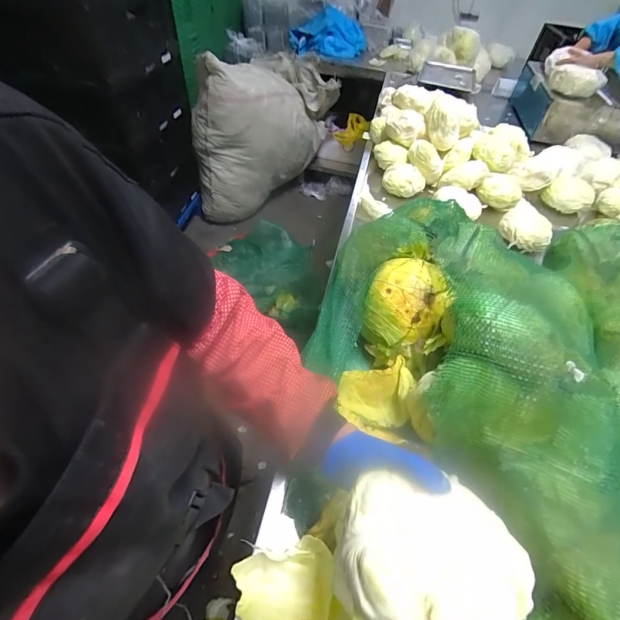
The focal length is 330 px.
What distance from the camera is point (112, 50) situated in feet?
3.524

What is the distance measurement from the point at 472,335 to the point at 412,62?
161.0 cm

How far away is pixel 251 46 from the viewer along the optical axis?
5.783 feet

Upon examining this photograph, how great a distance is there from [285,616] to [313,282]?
1.389m

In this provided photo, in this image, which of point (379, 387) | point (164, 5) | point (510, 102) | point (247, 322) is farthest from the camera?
point (510, 102)

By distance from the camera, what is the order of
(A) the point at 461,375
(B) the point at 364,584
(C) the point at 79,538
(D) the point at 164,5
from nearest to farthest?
1. (C) the point at 79,538
2. (B) the point at 364,584
3. (A) the point at 461,375
4. (D) the point at 164,5

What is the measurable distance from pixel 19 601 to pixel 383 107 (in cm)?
149.9

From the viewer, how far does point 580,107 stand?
1.170 meters

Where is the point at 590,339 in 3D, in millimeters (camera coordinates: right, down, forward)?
(466, 48, 554)

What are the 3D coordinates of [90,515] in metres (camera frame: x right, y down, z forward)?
(-0.139, 0.129, 0.210)

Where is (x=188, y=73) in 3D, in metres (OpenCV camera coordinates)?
(-0.598, -1.166, 1.642)

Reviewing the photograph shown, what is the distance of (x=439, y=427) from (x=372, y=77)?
1768mm

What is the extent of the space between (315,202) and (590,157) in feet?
4.777

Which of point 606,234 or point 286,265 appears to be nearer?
point 606,234

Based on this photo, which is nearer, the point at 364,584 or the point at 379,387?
the point at 364,584

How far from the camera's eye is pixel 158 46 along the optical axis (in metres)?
1.261

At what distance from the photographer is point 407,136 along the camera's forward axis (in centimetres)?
103.0

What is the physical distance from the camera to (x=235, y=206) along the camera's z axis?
73.98 inches

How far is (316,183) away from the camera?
7.273ft

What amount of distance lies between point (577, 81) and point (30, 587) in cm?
164.4

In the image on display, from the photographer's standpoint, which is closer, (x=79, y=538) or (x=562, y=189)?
(x=79, y=538)

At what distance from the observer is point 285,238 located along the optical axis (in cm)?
185.1

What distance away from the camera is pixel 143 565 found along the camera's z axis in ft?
0.853
